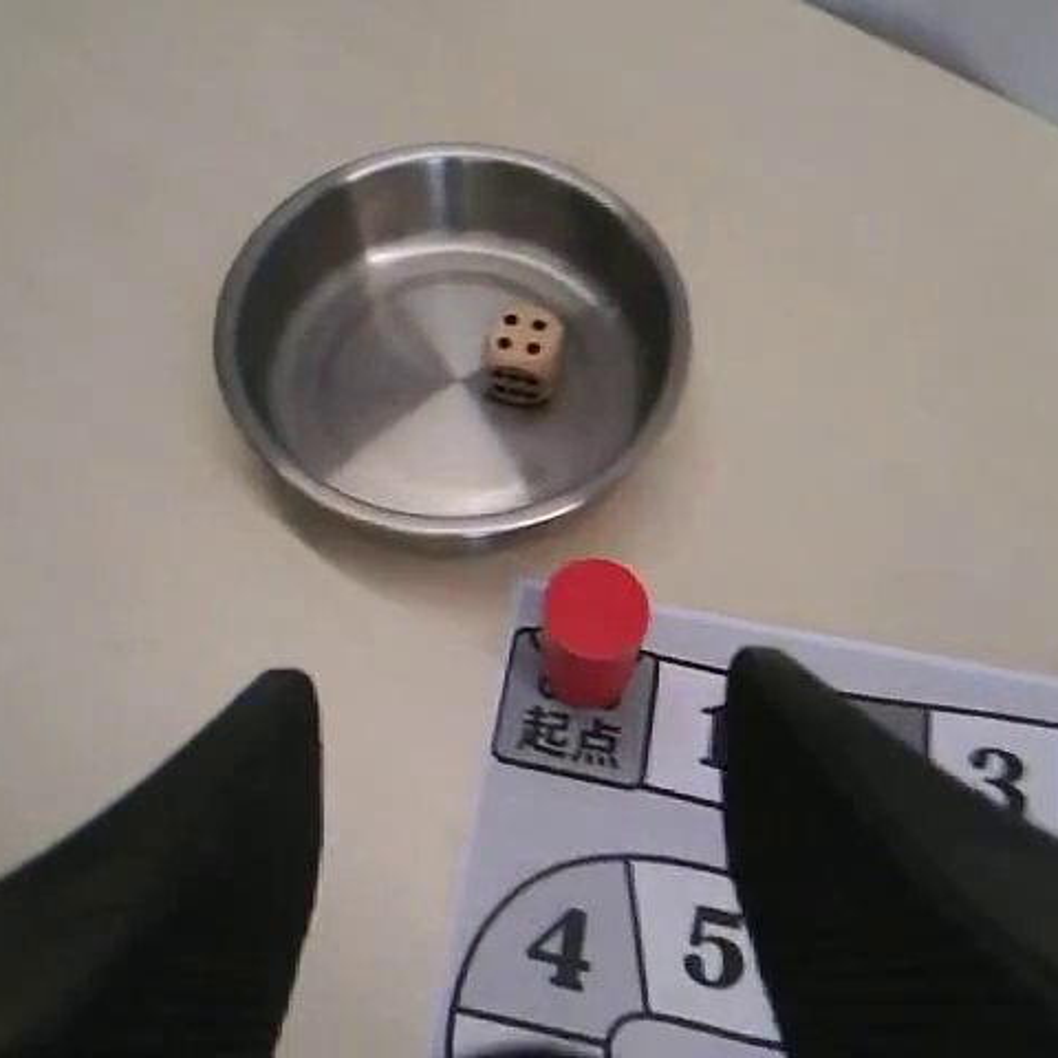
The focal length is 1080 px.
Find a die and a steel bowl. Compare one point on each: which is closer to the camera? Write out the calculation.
Die: pixel (527, 336), depth ~ 42.0 cm
Steel bowl: pixel (364, 296), depth ~ 46.4 cm
Comparison: 42.0 < 46.4
Closer: die
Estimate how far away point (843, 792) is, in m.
0.09
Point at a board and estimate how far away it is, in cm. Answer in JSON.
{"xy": [600, 942], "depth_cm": 34.6}
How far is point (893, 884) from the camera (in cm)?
7.4
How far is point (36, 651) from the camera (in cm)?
39.3
